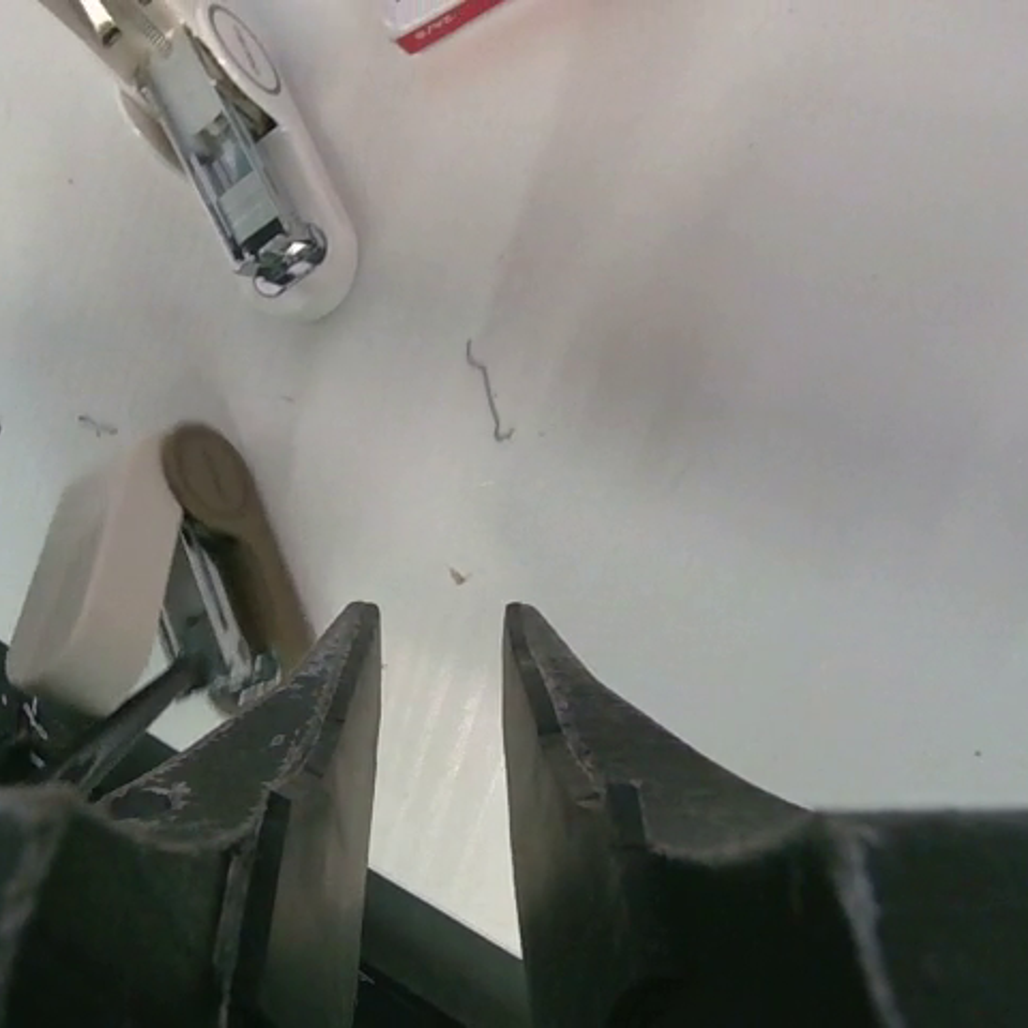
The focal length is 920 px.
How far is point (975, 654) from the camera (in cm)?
15.2
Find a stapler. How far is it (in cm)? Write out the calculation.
Position in the image: (200, 84)
Edge pixels: (172, 165), (286, 85)
Apparent size = sqrt((286 - 172)^2 + (165 - 85)^2) = 139 px
Physical size ≈ 3.0 cm
Distance = focal length * physical size / apparent size = 920 * 3.0 / 139 = 19.9 cm
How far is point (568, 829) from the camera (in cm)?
7.0
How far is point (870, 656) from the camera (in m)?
0.158
